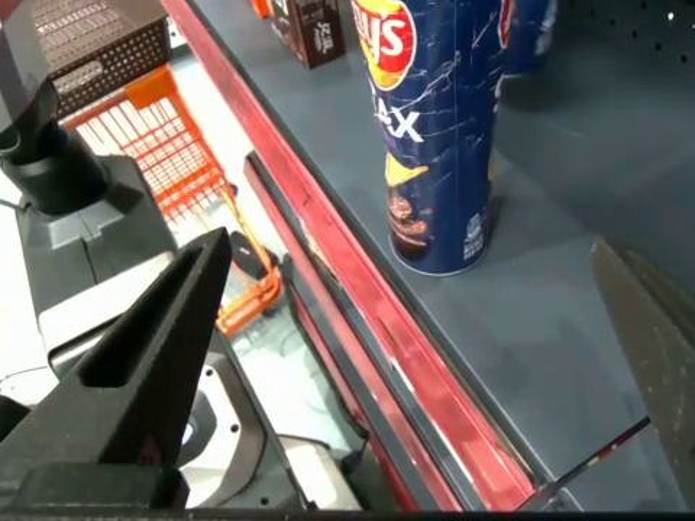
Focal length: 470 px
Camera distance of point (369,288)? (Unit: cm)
33.5 cm

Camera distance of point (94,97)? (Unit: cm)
72.4 cm

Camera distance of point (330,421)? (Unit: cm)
124.6 cm

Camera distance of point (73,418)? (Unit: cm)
7.4 cm

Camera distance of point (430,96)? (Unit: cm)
18.9 cm

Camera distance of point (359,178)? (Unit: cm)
36.8 cm

